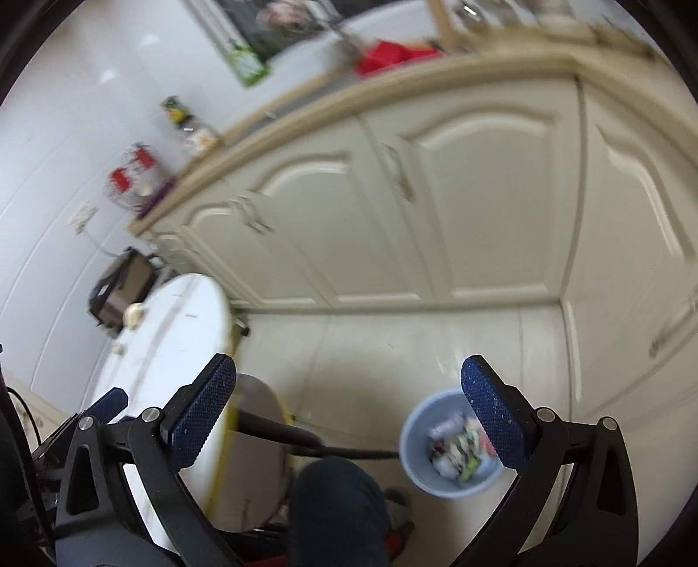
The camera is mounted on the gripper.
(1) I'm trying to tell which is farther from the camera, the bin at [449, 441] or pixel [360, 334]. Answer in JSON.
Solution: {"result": "pixel [360, 334]"}
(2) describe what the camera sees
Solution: A tilted view of a kitchen with cream cabinets under a counter, a white table on the left, a tub of rubbish on the tiled floor, a person's leg at the bottom and dark gripper jaws in front.
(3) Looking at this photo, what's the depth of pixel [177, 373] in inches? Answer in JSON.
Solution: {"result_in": 10.7}
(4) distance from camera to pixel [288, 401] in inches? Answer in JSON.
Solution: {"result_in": 39.3}
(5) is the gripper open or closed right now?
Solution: The gripper is open, with a wide gap between its jaws.
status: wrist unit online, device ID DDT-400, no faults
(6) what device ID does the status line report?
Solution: The device ID is DDT-400.
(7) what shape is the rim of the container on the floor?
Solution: Its rim is round.
